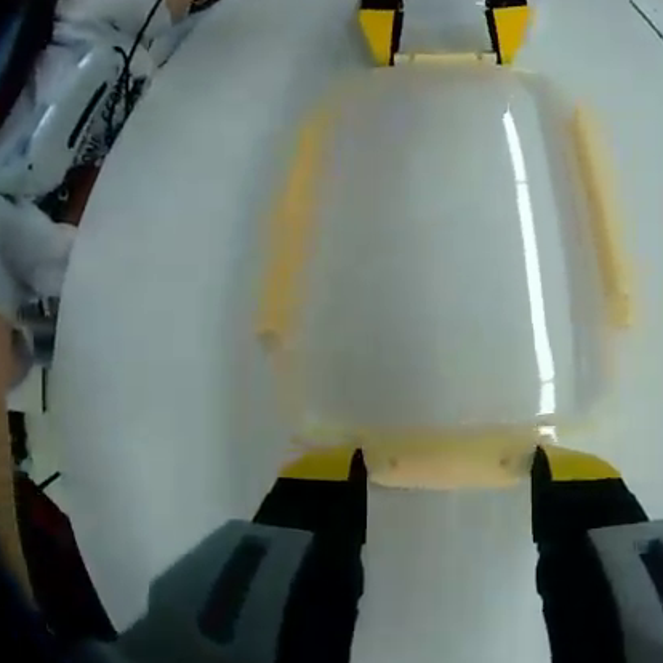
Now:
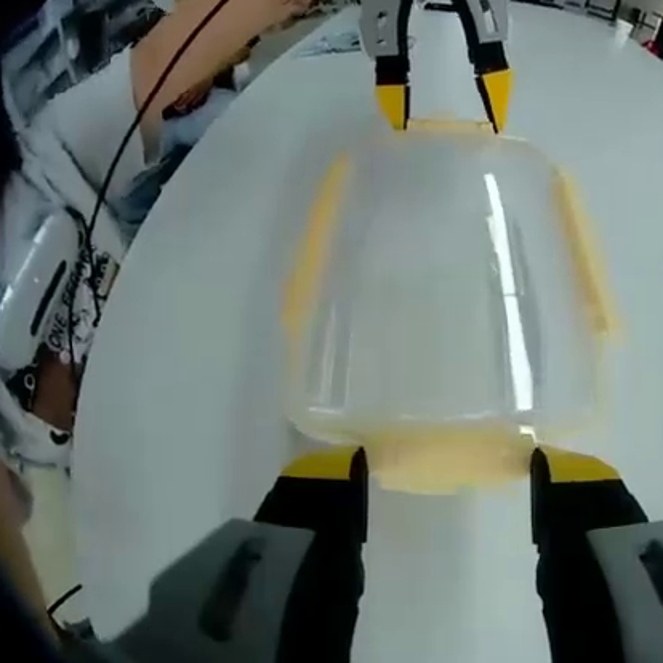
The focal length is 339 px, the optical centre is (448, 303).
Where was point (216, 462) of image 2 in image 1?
[266, 63]
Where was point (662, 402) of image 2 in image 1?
[629, 39]
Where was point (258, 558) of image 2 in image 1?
on the gripper
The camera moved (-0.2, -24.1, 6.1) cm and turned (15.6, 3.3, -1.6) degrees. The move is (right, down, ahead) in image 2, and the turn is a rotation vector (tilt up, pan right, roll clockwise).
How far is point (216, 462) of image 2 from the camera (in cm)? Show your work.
Match in image 1: (266, 63)
Lens distortion: too large to triangulate
Depth ≈ 16.3 cm
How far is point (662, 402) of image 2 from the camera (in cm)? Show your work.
Match in image 1: (629, 39)
Lens distortion: too large to triangulate
Depth ≈ 20.3 cm
